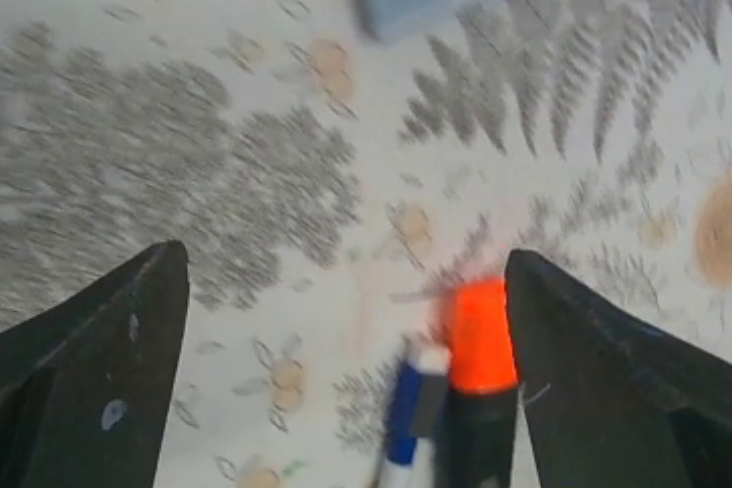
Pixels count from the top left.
Among the bright orange cap at (476, 315) and the marker at (476, 436), the end effector's fingertips are closer to the bright orange cap.
